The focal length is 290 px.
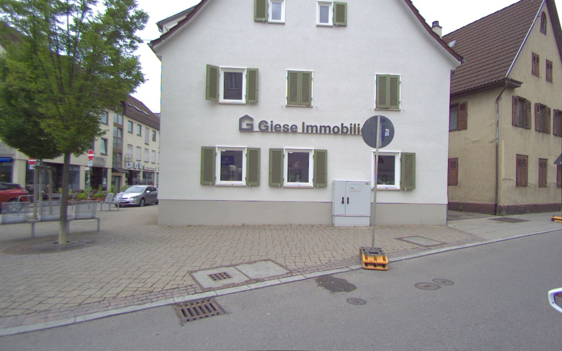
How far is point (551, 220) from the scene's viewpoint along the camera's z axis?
11.2 metres

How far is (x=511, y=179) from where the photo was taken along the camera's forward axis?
1369 cm

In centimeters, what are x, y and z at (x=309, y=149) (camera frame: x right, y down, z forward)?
(86, -88, 951)

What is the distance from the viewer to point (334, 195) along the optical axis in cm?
909

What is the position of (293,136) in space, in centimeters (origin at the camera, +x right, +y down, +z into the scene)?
(34, -130, 942)

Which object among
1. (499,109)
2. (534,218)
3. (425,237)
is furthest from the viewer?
(499,109)

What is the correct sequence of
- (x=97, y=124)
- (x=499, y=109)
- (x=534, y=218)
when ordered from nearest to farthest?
(x=97, y=124), (x=534, y=218), (x=499, y=109)

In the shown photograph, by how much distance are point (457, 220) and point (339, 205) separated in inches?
192

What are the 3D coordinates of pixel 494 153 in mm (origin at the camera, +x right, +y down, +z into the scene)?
(9711, -1081, 13217)

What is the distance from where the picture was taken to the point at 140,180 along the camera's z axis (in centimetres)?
3565

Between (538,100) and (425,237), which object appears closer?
(425,237)

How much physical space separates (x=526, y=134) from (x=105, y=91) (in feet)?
59.4

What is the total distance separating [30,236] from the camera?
718 cm

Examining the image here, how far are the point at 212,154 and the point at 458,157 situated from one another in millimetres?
12459

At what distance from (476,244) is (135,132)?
39.3 meters

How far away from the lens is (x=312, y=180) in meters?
9.39

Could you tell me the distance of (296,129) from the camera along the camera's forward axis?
940cm

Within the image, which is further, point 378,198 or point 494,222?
point 494,222

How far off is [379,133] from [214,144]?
5598 mm

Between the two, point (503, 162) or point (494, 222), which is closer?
point (494, 222)

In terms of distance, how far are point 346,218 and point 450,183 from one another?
8.98m

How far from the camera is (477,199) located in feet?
45.5

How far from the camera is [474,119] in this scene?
46.0ft
